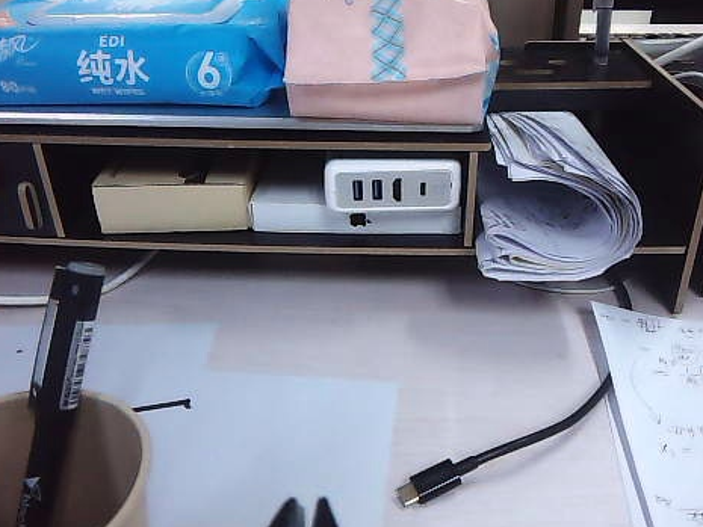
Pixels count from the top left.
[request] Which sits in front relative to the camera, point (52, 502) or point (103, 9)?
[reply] The nearer one is point (52, 502).
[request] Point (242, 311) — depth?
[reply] Around 0.422 metres.
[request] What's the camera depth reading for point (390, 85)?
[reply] I'd say 0.346 metres.
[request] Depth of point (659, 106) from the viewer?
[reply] Maybe 0.418 metres.
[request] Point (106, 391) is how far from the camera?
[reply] It's about 0.363 metres away.
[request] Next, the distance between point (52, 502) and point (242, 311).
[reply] Around 0.214 metres, point to point.
